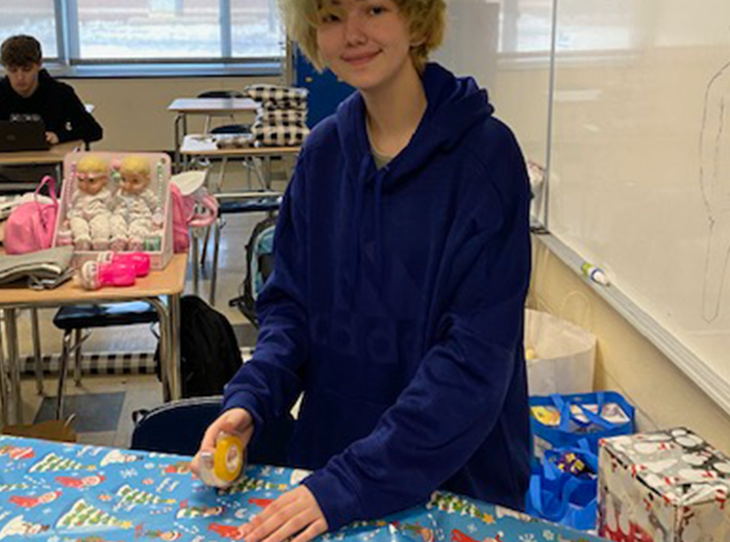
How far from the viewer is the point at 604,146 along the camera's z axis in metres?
2.45

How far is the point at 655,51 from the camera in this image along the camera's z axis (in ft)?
7.01

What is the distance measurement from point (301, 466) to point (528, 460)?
1.11 ft

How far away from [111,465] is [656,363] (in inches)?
54.1

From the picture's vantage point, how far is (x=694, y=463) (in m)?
1.76

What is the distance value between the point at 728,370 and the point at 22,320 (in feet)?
11.5

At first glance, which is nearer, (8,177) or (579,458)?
(579,458)

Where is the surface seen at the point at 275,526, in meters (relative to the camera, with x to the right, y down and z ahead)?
(-0.10, 0.27, 1.04)

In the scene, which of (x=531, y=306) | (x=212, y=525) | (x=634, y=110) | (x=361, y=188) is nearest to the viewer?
(x=212, y=525)

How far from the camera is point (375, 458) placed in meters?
1.15

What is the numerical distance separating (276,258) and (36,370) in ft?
8.30

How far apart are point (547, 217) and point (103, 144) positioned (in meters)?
5.98

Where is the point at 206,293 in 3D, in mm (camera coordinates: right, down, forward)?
(-780, 113, 4812)

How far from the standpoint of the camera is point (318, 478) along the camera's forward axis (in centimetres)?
112

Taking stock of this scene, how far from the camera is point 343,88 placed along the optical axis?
5.55 m

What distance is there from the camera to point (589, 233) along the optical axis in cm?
258

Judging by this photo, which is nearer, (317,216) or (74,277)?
(317,216)

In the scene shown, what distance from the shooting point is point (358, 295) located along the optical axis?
132 cm

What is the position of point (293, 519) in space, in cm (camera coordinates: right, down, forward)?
(-8, 27, 105)

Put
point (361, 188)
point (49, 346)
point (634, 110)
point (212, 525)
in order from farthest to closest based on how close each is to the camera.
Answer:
point (49, 346), point (634, 110), point (361, 188), point (212, 525)

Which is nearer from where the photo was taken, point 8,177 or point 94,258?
point 94,258

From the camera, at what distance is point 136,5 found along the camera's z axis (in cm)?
832

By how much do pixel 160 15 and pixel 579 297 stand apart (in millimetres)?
6548
